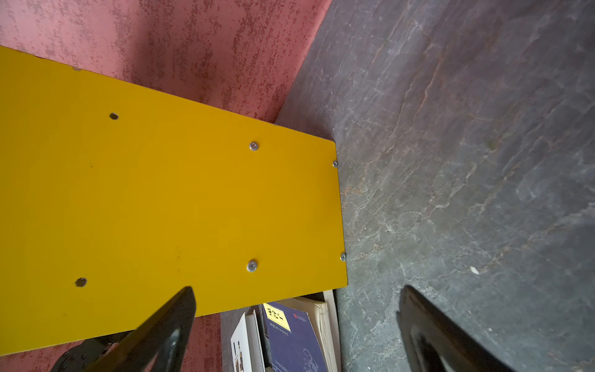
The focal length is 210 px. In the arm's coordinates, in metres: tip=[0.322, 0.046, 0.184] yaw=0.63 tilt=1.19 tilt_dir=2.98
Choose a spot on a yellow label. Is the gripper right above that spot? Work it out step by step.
Yellow label: at (275, 314)
Going straight down, the gripper lands at: (467, 270)
Offset right in the image: about -0.270 m
Offset up in the image: about -0.090 m
Image right, in the arm's axes = (cos(yaw), sin(yaw)) = (cos(0.63), sin(0.63)) = (0.808, 0.589)
Image up, in the arm's axes = (-sin(yaw), cos(yaw)) = (-0.589, 0.808)
Move = offset right * image right + offset up * image up = -0.270 * (0.808, 0.589) + (-0.090) * (-0.589, 0.808) = (-0.165, -0.232) m
Target = tip + move = (0.322, 0.046) + (-0.165, -0.232) = (0.157, -0.186) m
Distance to move = sqrt((-0.165)^2 + (-0.232)^2) = 0.285 m
Lined up (within 0.02 m)? 0.285 >= 0.02, so no
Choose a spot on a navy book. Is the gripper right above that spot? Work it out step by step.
Navy book: at (296, 353)
Going straight down, the gripper lands at: (467, 270)
Offset right in the image: about -0.226 m
Offset up in the image: about -0.130 m
Image right, in the arm's axes = (cos(yaw), sin(yaw)) = (cos(0.63), sin(0.63)) = (0.808, 0.589)
Image up, in the arm's axes = (-sin(yaw), cos(yaw)) = (-0.589, 0.808)
Move = offset right * image right + offset up * image up = -0.226 * (0.808, 0.589) + (-0.130) * (-0.589, 0.808) = (-0.106, -0.238) m
Target = tip + move = (0.322, 0.046) + (-0.106, -0.238) = (0.216, -0.192) m
Distance to move = sqrt((-0.106)^2 + (-0.238)^2) = 0.261 m
Lined up (within 0.02 m)? 0.261 >= 0.02, so no
